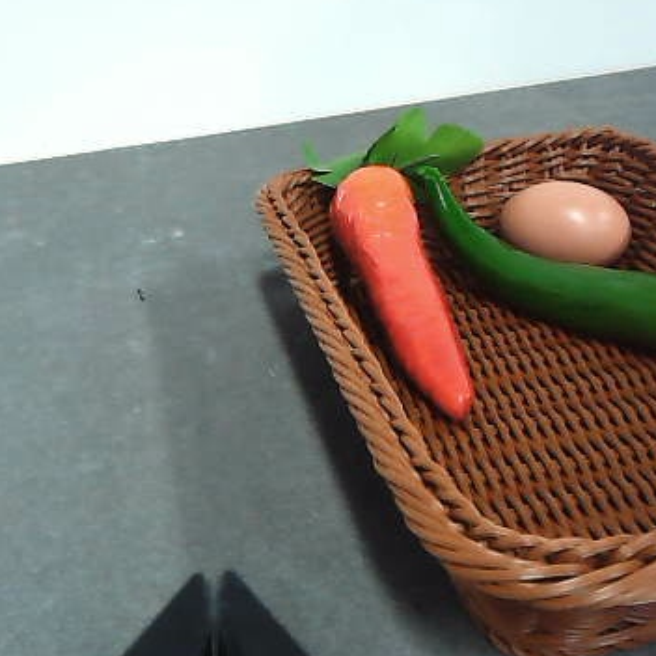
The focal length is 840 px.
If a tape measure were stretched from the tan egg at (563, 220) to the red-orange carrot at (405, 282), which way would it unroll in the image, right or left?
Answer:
Left
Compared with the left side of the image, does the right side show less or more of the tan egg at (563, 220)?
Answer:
More
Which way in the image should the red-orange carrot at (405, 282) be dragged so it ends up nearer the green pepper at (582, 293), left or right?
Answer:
Right
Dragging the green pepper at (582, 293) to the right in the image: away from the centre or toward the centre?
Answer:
Away from the centre
